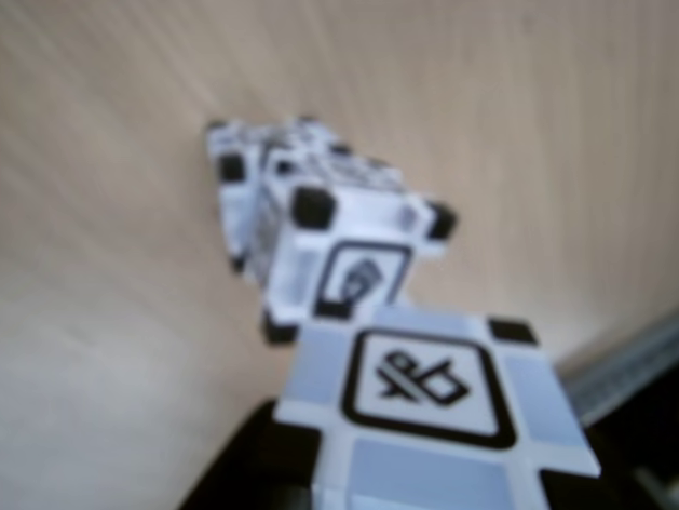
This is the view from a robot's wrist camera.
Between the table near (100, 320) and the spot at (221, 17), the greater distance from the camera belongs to the table near (100, 320).
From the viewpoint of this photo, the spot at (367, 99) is 14.4 centimetres away.
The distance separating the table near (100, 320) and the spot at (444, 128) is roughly 28.9 centimetres.
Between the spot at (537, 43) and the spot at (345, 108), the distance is 9.8 centimetres.
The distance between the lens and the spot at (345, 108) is 14.7 centimetres.
